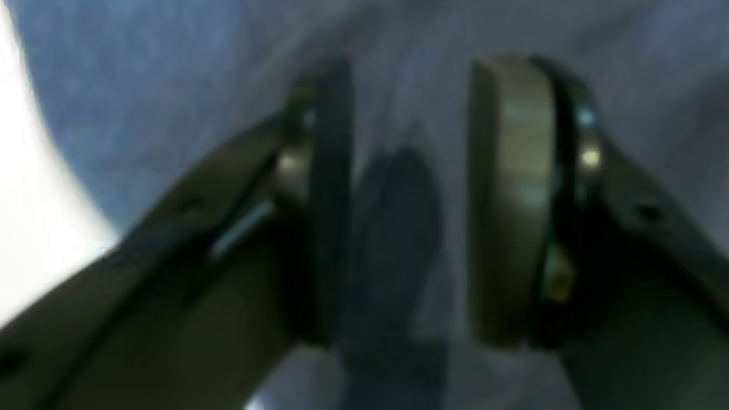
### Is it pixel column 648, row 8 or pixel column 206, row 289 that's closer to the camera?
Pixel column 206, row 289.

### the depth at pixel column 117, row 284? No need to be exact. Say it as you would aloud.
Three inches.

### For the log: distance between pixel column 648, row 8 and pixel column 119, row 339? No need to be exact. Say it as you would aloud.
Seven inches.

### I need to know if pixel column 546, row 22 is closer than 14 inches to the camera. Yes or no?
Yes.

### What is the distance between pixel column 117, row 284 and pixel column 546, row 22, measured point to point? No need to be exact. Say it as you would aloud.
Six inches.

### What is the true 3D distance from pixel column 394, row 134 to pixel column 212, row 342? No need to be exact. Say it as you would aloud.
Five inches.

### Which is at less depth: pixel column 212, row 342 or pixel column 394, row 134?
Pixel column 212, row 342.

